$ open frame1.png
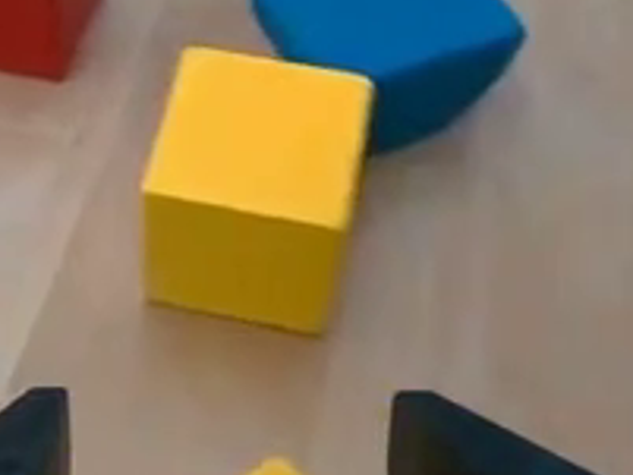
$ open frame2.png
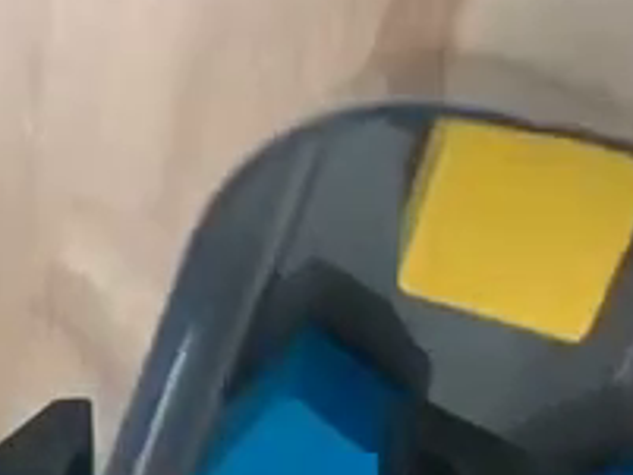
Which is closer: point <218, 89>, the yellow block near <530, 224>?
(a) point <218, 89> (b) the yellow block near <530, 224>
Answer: b
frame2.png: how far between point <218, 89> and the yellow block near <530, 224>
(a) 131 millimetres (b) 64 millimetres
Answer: b
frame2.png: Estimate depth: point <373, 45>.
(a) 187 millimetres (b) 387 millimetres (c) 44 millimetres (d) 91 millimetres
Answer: a
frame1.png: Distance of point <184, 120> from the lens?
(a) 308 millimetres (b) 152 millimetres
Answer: b
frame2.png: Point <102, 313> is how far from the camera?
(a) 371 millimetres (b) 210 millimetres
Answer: b
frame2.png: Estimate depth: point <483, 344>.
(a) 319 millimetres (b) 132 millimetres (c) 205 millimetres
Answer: c
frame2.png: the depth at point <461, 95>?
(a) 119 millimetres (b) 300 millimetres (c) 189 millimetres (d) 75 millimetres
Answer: c
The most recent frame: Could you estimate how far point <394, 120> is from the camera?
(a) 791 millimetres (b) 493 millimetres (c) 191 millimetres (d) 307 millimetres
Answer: c
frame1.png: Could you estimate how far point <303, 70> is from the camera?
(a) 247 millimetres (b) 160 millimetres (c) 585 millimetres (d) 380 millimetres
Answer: b
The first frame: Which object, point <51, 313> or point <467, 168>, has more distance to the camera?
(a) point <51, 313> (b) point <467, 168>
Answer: b
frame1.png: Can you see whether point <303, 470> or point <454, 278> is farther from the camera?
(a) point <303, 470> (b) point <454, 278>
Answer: b
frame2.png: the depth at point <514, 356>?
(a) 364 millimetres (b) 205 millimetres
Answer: b
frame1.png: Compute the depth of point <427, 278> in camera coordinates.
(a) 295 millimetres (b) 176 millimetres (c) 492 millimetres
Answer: b
